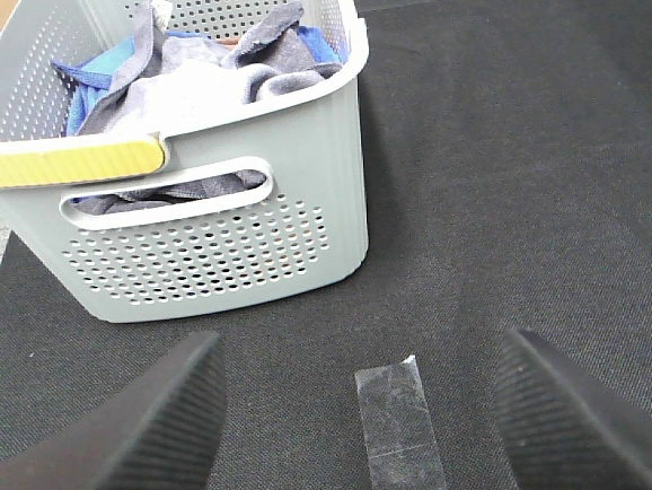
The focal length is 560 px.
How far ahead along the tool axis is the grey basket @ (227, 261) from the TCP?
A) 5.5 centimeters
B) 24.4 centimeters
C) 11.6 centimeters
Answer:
B
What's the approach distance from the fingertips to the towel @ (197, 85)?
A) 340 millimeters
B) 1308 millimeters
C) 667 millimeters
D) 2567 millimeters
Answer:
A
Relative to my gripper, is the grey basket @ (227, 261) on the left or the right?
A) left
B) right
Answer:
A
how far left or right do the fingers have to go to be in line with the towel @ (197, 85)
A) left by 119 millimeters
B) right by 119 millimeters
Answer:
A
